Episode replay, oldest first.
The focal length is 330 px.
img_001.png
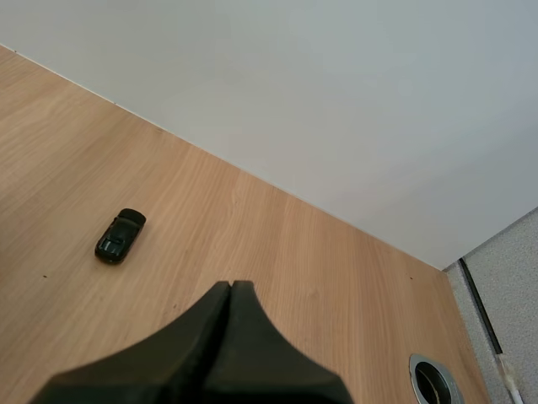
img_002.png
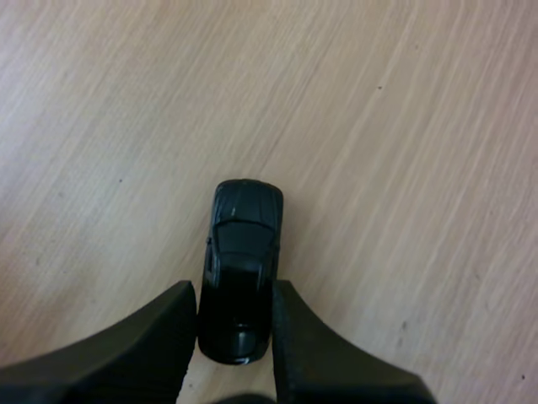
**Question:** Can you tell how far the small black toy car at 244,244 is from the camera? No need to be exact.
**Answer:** Along the camera's viewing axis, the small black toy car at 244,244 is 4 in out.

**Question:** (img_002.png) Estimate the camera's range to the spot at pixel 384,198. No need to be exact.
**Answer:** From the lens, the spot at pixel 384,198 is about 5 in away.

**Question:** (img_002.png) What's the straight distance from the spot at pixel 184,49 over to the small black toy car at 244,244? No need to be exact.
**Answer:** The actual distance between the spot at pixel 184,49 and the small black toy car at 244,244 is close to 4 in.

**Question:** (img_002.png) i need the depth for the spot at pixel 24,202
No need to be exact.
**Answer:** Measured from the camera, the spot at pixel 24,202 is 5 in away.

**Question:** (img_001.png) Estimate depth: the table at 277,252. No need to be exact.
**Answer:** The range from the camera to the table at 277,252 is 17 in.

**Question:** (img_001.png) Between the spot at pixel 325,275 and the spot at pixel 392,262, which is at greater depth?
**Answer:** As for the spot at pixel 325,275 and the spot at pixel 392,262, the farther away is the spot at pixel 392,262.

